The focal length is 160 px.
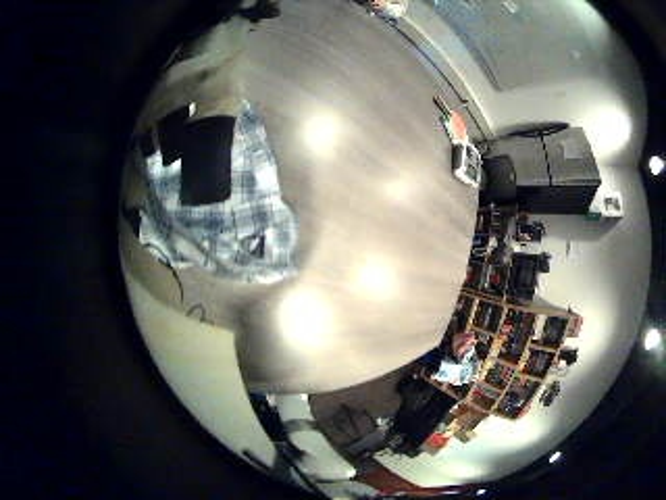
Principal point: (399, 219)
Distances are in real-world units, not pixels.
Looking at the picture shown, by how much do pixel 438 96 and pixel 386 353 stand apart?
85.4cm

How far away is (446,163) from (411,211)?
25.2cm

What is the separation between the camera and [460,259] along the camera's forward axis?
0.602 meters

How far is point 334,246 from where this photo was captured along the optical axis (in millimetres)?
279

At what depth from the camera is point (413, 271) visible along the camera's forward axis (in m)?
0.418

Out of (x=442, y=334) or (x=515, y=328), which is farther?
(x=515, y=328)

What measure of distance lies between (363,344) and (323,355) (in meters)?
0.100

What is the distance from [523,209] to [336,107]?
2.260m

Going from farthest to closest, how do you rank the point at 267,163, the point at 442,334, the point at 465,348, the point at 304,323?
the point at 465,348
the point at 442,334
the point at 304,323
the point at 267,163

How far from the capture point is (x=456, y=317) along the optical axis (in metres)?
1.852

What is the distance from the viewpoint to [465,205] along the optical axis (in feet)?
2.028

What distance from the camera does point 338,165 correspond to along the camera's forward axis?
0.919 feet

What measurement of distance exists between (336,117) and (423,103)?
0.334 meters

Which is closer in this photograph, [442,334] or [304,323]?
[304,323]

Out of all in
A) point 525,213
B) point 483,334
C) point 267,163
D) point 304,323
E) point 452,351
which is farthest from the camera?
point 525,213

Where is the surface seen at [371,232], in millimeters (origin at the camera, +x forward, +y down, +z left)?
(333, 26, 61)

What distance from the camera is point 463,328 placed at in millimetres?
1772

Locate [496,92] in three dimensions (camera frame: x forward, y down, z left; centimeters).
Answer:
(114.3, -131.3, -99.6)

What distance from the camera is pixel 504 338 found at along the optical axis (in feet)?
4.157

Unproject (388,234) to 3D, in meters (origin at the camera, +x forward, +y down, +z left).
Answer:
(0.362, 0.033, 0.027)

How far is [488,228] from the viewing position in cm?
202.6

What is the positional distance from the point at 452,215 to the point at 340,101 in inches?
19.22

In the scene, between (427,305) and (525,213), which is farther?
(525,213)
